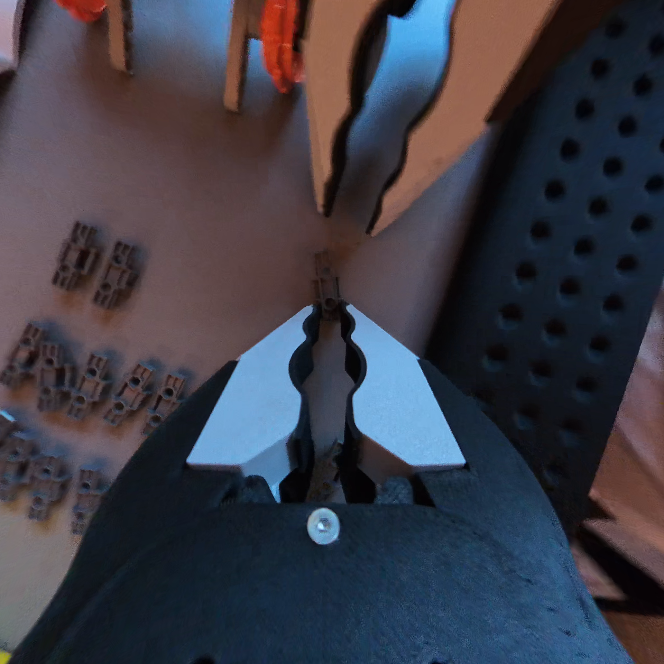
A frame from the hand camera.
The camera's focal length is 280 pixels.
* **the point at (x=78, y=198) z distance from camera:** 15.7 cm.
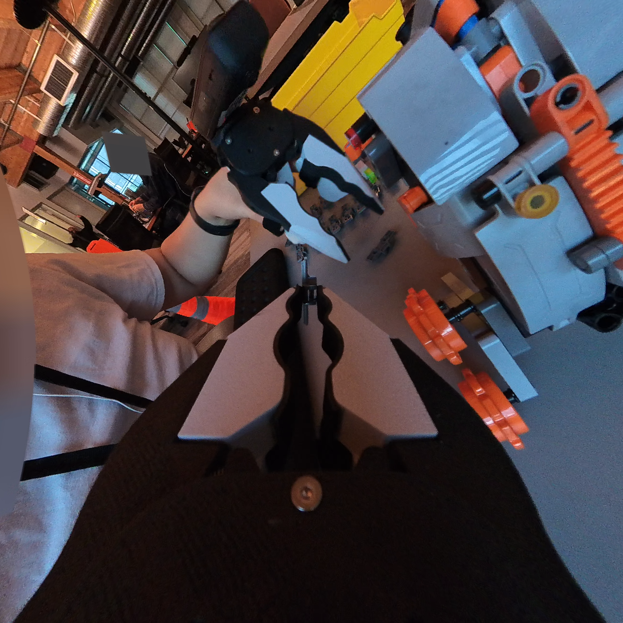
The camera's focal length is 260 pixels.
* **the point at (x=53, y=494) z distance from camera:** 21.4 cm.
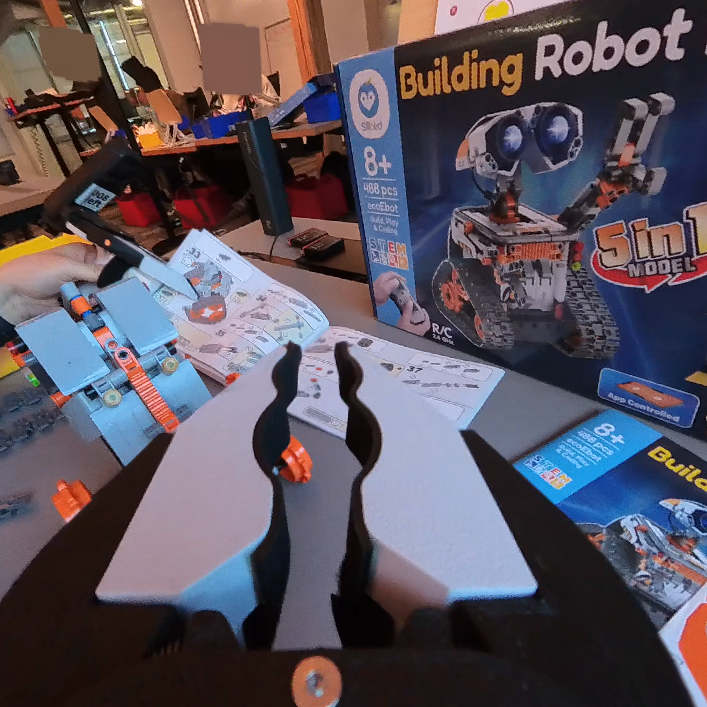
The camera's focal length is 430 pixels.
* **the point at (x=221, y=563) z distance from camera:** 6.4 cm.
